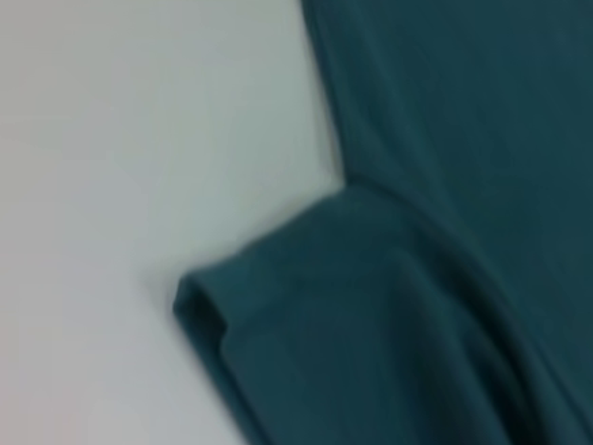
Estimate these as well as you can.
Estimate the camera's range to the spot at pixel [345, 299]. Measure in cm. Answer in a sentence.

In camera coordinates, the spot at pixel [345, 299] has a depth of 24.4 cm.

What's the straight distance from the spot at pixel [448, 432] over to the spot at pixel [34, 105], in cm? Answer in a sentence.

The estimated distance from the spot at pixel [34, 105] to the spot at pixel [448, 432] is 15.0 cm.

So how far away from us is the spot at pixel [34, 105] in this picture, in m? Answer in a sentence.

The z-distance from the camera to the spot at pixel [34, 105] is 0.244 m.

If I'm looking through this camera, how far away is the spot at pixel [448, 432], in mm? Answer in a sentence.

The range from the camera to the spot at pixel [448, 432] is 227 mm.

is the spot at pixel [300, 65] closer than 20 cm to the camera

No

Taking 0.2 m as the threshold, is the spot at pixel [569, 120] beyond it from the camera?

Yes

